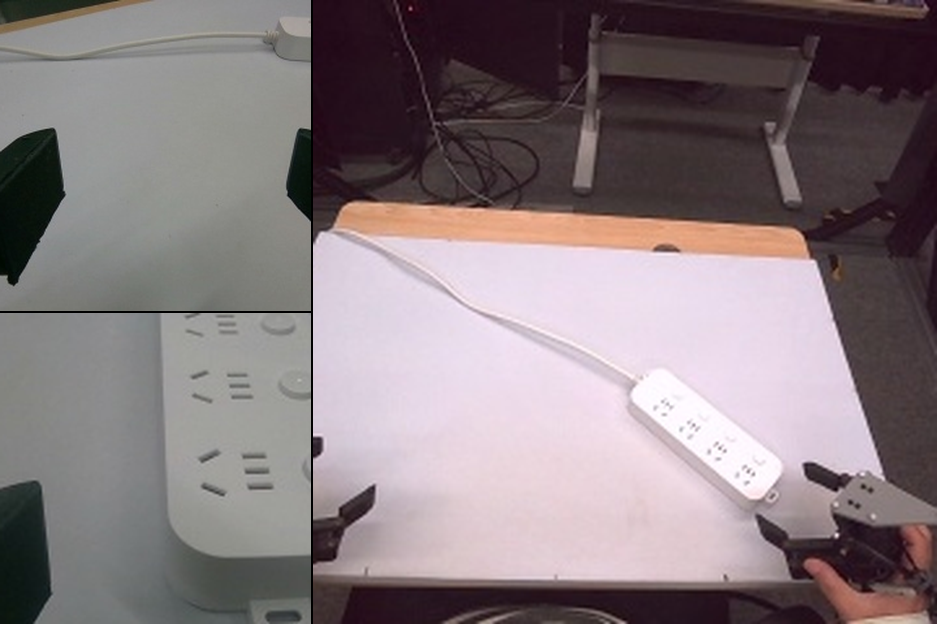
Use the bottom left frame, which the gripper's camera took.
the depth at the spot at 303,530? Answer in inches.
5.2in

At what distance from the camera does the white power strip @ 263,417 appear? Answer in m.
0.163m

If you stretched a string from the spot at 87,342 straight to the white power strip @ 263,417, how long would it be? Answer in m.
0.118m

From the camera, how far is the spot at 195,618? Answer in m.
0.148m

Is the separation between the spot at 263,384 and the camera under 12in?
Yes

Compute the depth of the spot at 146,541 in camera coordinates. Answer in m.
0.167m

